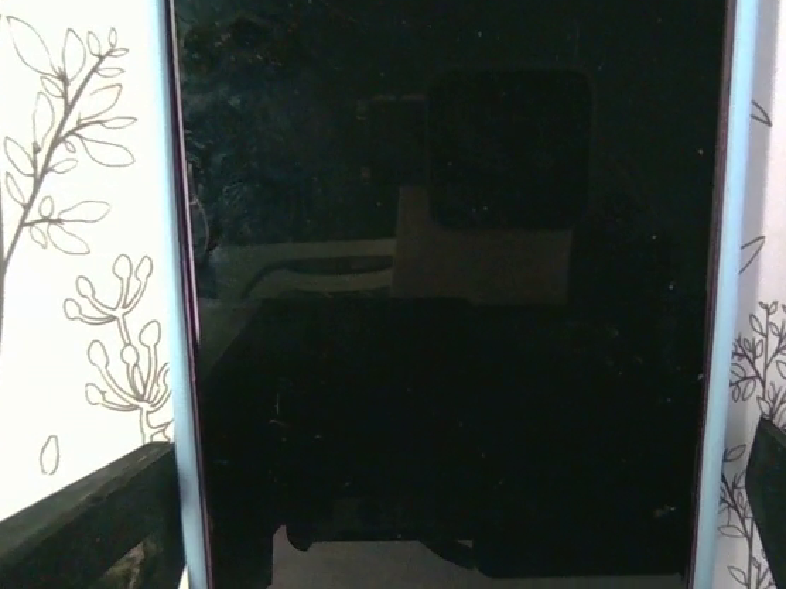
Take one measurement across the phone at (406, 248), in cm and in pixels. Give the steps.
Physical size ≈ 8.1 cm
Edges: (183, 250), (736, 246)
Size in the image = sqrt((736 - 183)^2 + (250 - 246)^2) = 553 px
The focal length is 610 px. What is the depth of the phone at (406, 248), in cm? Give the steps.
Depth = focal length * physical size / size in the image = 610 * 8.1 / 553 = 8.9 cm
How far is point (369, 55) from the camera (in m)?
0.084
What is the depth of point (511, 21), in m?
0.083
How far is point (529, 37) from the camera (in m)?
0.083
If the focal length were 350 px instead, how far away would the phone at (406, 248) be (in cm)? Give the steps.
Depth = focal length * physical size / size in the image = 350 * 8.1 / 553 = 5.1 cm
